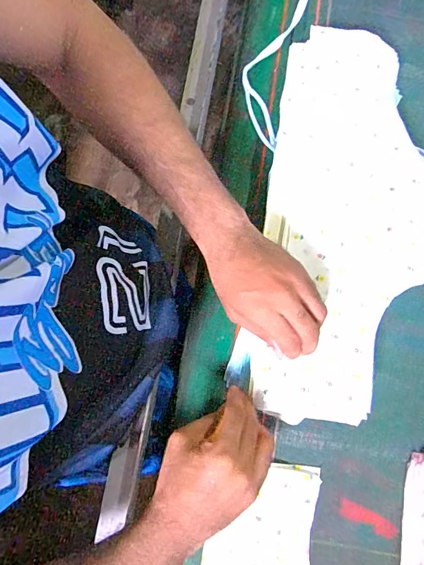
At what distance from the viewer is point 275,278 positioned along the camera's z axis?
35.5 cm

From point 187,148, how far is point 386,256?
0.845ft

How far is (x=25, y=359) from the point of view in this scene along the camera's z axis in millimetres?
250

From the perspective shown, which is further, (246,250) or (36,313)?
(246,250)

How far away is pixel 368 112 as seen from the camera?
45.3cm

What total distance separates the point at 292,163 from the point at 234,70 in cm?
18.5

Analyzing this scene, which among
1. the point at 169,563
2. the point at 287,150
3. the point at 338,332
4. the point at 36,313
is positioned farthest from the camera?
the point at 287,150

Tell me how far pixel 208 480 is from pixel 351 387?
18.0cm

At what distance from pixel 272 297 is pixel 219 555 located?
11.97 inches

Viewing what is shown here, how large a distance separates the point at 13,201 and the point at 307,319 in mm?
263

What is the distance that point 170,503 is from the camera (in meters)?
0.338

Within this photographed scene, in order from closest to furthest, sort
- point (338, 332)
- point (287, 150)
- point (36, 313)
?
point (36, 313), point (338, 332), point (287, 150)

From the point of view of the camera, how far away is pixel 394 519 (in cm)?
43.6

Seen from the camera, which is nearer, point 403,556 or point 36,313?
point 36,313

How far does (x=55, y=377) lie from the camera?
268 millimetres

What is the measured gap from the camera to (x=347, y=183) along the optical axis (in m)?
0.441

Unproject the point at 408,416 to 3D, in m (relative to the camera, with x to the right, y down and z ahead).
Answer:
(0.244, 0.166, 0.457)

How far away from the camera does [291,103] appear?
0.471m

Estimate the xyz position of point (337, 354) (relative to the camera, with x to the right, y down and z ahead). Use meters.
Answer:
(0.138, 0.079, 0.406)

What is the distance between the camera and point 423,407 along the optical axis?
46.0 centimetres

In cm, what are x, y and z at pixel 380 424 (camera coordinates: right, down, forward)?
(20.7, 17.3, 45.2)

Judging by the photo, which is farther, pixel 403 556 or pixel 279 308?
pixel 403 556

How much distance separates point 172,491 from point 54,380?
15.9cm
